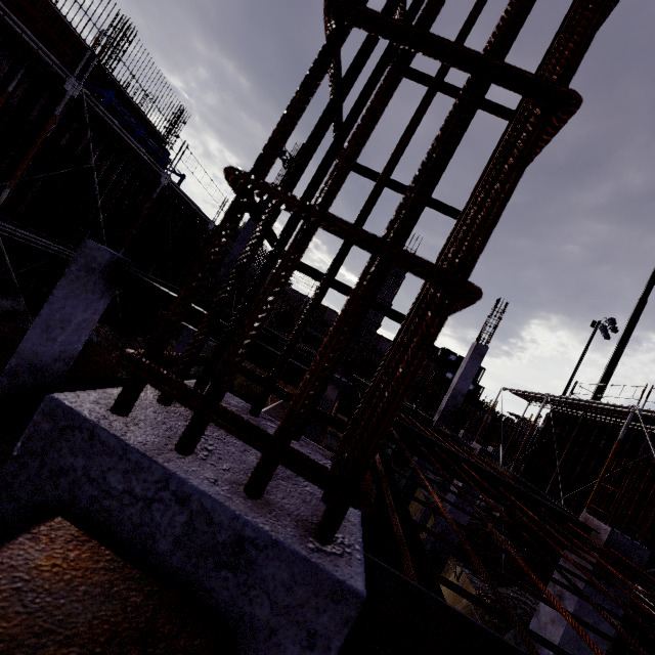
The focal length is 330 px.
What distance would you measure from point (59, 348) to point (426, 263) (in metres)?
7.48

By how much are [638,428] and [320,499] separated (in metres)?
14.1

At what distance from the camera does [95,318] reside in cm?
645

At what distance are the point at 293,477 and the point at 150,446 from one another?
1.06ft

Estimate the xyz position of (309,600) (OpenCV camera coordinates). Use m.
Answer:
(-0.03, 0.41, 0.49)

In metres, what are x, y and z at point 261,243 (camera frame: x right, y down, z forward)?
(-0.16, -0.20, 0.79)

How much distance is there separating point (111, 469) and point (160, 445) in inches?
3.0

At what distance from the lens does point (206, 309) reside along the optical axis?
1098 centimetres

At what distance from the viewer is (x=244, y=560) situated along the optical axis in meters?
0.50

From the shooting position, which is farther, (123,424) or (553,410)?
(553,410)

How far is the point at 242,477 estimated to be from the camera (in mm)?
627

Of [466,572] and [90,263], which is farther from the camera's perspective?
[466,572]

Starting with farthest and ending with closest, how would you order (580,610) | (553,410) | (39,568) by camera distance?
1. (553,410)
2. (580,610)
3. (39,568)

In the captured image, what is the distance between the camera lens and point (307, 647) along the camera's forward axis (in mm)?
479

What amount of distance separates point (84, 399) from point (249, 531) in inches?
15.1

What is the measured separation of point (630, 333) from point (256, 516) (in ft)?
62.3

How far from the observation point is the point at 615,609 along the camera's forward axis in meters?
4.80

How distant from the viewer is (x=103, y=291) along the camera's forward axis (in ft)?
20.7

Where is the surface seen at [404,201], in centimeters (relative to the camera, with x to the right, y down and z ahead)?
(15, -24, 62)

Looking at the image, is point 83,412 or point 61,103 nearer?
point 83,412

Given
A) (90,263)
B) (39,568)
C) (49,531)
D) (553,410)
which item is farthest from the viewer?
(553,410)

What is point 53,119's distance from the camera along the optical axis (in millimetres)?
7926

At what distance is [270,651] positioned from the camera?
482mm
